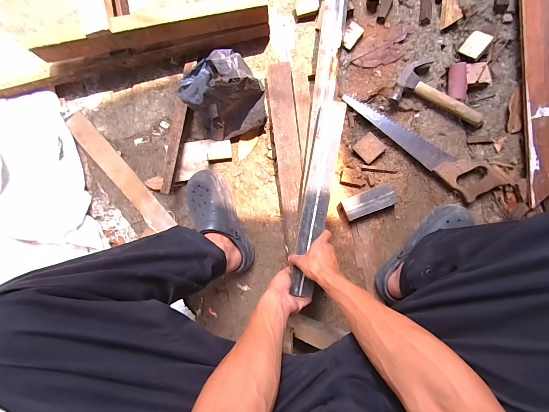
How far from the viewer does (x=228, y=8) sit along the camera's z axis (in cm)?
66.0

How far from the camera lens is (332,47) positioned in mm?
646

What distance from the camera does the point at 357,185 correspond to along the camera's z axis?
72.7cm

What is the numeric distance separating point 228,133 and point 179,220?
0.27m

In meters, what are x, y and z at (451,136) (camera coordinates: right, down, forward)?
(0.437, -0.172, 0.696)

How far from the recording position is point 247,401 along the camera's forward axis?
0.31 meters

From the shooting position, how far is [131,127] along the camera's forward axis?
0.79 metres

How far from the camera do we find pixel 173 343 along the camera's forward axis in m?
0.37

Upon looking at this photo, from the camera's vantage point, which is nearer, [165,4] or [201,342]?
[201,342]

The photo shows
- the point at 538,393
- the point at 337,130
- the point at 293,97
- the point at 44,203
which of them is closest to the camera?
the point at 538,393

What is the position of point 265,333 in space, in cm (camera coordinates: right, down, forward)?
(-1.3, 18.5, 41.1)

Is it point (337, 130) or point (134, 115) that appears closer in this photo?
point (337, 130)

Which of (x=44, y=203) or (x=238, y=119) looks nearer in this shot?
(x=238, y=119)

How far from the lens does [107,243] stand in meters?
0.77

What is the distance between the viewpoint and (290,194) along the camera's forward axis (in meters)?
0.70

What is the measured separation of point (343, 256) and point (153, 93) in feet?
2.22

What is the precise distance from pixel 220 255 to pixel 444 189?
0.57 metres

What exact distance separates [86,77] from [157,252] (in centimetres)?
59.7

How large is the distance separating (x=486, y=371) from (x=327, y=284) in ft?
0.73

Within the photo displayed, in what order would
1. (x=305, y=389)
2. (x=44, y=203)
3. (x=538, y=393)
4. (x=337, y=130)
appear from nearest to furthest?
(x=538, y=393) < (x=305, y=389) < (x=337, y=130) < (x=44, y=203)

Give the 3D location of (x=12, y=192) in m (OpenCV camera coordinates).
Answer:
(-0.725, -0.037, 0.784)

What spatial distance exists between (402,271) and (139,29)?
815 mm

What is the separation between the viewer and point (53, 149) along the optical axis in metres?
0.80
